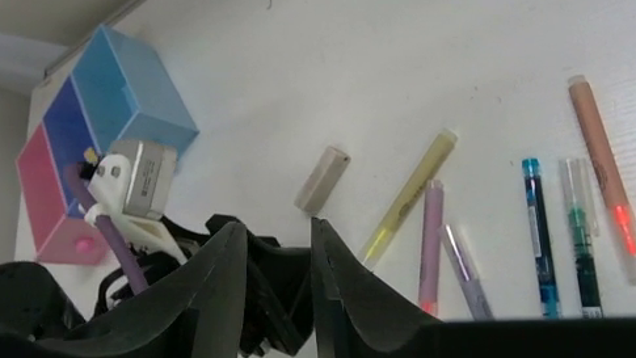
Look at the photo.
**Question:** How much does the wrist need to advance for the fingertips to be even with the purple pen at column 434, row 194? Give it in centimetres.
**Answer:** 12.6 cm

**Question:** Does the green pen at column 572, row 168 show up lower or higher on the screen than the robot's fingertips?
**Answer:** higher

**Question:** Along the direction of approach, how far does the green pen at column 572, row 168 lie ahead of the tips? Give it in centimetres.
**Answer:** 10.7 cm

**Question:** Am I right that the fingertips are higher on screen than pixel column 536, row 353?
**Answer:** yes

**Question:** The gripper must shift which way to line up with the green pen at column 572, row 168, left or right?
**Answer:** right

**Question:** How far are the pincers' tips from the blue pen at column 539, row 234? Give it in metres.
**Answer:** 0.209 m

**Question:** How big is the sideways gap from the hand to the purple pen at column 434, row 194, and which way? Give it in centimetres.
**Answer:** right 9.9 cm

